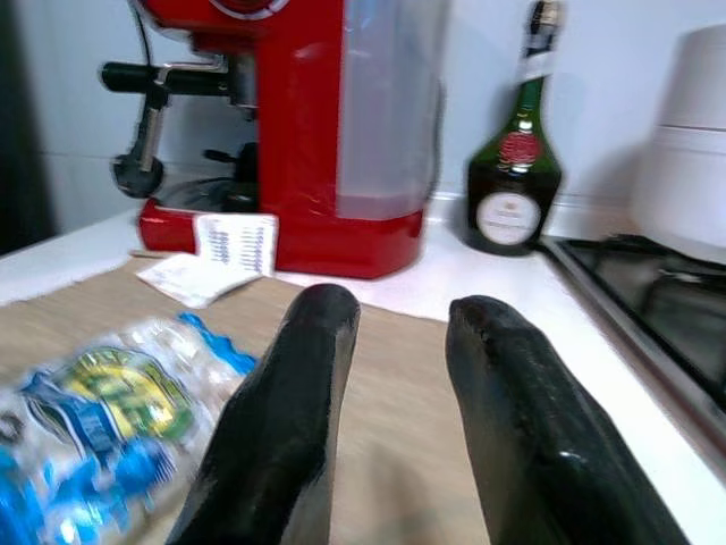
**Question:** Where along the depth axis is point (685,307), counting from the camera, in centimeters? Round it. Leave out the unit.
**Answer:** 35

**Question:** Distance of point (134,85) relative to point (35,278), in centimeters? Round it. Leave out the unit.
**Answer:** 22

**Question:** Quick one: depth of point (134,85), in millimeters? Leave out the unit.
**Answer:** 452

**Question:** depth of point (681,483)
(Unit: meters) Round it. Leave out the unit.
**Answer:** 0.20

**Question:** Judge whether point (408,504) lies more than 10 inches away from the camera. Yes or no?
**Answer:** no

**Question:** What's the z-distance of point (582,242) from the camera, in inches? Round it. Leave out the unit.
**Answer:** 20

